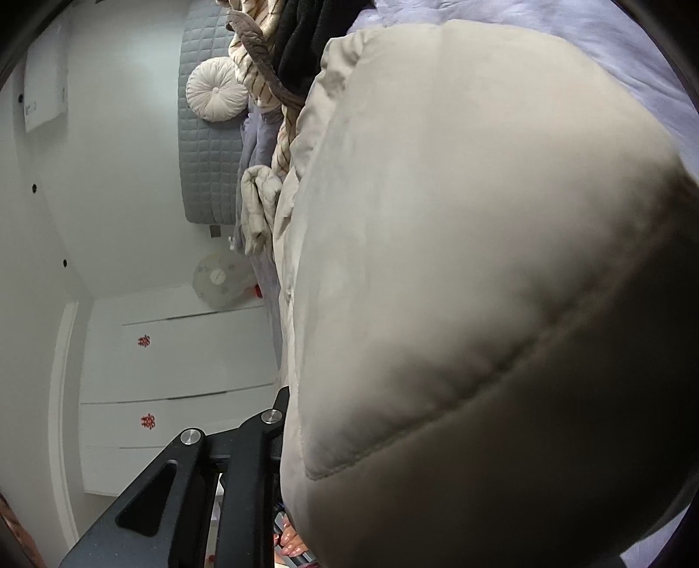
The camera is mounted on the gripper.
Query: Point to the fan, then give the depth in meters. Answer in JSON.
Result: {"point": [216, 279], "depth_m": 2.05}
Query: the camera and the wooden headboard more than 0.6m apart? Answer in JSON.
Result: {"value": null}
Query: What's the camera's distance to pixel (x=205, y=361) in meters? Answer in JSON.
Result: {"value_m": 1.91}
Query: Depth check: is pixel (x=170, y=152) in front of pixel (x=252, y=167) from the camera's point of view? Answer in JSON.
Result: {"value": false}
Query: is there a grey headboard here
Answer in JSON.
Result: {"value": true}
